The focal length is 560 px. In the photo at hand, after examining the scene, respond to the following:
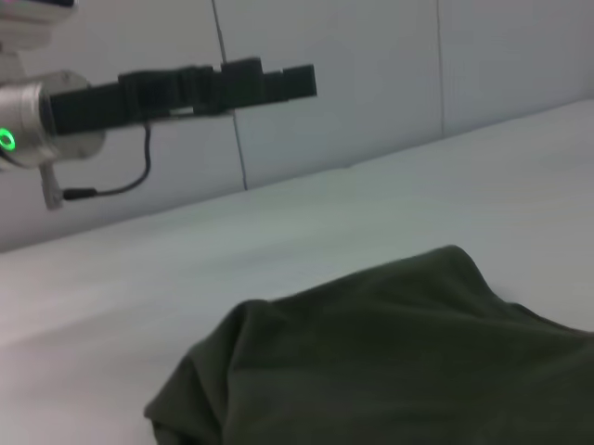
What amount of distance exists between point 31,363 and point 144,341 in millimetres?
81

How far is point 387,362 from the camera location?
33.5 centimetres

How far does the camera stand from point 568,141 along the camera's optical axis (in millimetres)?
849

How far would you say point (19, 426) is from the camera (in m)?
0.337

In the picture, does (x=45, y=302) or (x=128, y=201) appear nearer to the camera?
(x=45, y=302)

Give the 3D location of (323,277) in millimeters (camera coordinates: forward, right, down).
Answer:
(486, 18, 46)

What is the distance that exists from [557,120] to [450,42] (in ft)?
0.774

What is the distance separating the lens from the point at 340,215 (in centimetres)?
66.2

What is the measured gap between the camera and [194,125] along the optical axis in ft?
2.684

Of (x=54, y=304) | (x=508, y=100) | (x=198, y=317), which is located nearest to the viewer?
(x=198, y=317)

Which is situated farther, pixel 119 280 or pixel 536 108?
pixel 536 108

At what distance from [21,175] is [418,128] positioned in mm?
635

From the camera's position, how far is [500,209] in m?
0.598

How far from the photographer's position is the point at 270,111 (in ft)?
2.847

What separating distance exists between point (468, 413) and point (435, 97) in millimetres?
791

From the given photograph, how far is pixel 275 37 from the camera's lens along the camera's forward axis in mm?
848

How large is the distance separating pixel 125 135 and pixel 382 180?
36.2 cm

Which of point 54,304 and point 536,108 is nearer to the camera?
point 54,304

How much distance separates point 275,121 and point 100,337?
515 millimetres

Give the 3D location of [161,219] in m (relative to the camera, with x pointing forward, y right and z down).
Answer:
(0.760, -0.190, -0.008)

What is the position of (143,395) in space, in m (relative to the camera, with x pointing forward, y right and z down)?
(0.352, -0.099, 0.106)

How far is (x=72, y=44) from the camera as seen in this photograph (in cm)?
73.4

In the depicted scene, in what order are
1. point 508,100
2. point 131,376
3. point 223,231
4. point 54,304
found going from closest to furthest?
point 131,376 → point 54,304 → point 223,231 → point 508,100
